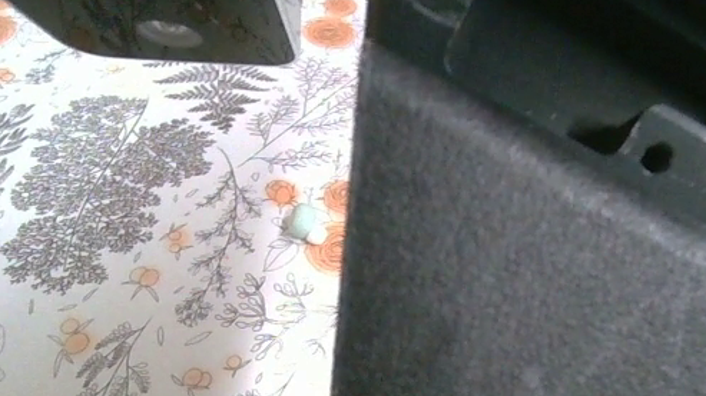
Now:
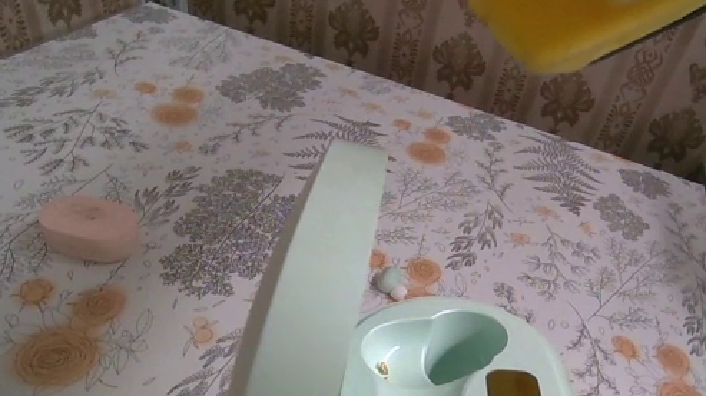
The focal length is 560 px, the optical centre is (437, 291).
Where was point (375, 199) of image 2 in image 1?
moved
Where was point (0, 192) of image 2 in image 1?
out of view
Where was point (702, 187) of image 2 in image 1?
hidden
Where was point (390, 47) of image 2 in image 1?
out of view
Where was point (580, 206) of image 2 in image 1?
hidden
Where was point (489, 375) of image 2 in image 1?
moved
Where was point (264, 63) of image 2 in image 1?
out of view
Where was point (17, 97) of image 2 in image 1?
out of view
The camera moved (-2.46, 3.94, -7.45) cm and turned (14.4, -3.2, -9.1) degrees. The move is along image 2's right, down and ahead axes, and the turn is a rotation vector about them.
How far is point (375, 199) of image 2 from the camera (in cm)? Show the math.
In image 1: it moved, so can't triangulate
Estimated depth ≈ 7.0 cm
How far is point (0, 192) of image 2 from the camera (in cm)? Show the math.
In image 1: out of view, so can't triangulate
Estimated depth ≈ 39.5 cm
